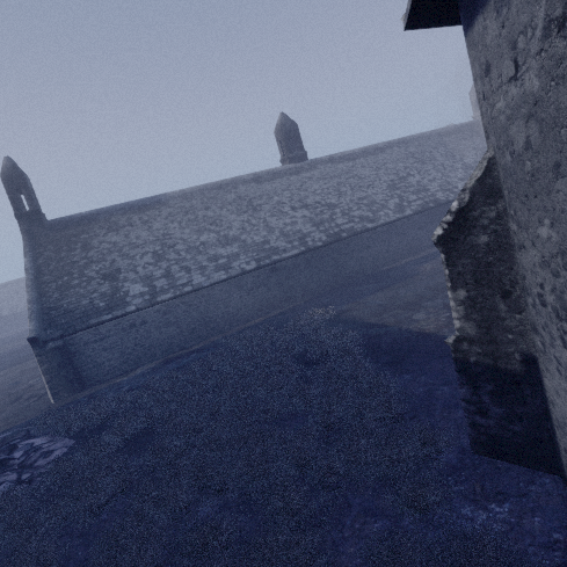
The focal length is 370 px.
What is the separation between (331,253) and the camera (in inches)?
933

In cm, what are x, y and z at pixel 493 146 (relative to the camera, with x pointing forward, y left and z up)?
(506, -285, 186)

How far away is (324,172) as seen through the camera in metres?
29.5

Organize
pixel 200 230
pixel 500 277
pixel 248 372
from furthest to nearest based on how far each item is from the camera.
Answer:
pixel 200 230
pixel 248 372
pixel 500 277

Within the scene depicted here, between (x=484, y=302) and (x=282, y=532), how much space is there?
4824 millimetres

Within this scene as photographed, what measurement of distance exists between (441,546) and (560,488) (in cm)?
228

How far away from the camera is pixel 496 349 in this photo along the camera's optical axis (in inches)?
235

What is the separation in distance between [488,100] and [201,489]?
871 cm

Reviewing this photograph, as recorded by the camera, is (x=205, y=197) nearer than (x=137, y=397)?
No

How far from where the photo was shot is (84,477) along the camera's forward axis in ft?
30.4

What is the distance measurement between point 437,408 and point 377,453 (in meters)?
2.32

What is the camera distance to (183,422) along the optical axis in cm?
1086

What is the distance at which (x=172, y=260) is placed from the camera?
21242 mm

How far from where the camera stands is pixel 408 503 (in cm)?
602

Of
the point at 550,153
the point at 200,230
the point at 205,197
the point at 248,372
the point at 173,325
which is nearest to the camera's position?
the point at 550,153

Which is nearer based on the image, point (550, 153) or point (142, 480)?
point (550, 153)

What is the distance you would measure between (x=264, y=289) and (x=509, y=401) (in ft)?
54.3

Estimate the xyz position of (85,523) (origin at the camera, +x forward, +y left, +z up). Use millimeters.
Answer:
(7816, 4173, -5035)

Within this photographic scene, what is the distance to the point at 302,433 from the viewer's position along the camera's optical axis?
848cm

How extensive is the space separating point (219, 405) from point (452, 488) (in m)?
6.71

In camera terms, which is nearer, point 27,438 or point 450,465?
point 450,465

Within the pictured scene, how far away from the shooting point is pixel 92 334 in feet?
59.4

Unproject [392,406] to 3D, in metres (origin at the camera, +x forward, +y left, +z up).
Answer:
(8.67, -2.51, -2.83)
